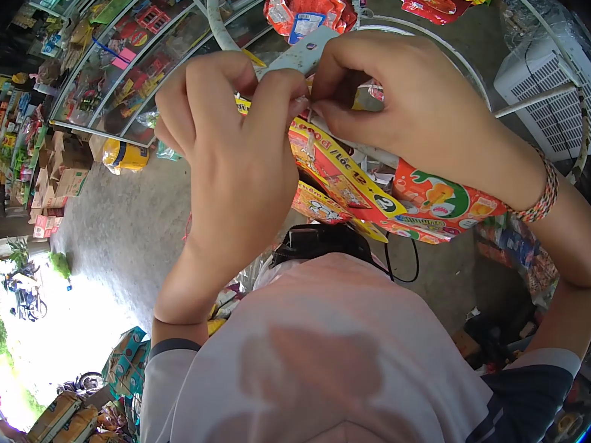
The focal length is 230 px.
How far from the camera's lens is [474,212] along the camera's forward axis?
0.453ft

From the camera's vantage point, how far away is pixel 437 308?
4.290 ft

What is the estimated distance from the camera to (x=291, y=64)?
0.476 feet

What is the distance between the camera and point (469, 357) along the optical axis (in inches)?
35.44

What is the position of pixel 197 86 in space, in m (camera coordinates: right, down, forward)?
(-0.043, -0.061, 0.084)

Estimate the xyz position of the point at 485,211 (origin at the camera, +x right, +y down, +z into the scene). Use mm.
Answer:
(144, -9, 133)

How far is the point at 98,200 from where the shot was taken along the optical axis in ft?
5.634

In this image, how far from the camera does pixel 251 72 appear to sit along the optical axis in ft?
0.343

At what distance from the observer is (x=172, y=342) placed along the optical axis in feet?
0.703

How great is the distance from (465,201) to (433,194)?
0.088 feet

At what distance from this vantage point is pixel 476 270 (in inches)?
46.27

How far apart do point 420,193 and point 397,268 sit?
1302 mm

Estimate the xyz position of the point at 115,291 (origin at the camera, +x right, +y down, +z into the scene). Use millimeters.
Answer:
(-1876, 714, 1796)

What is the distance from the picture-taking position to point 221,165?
110 mm
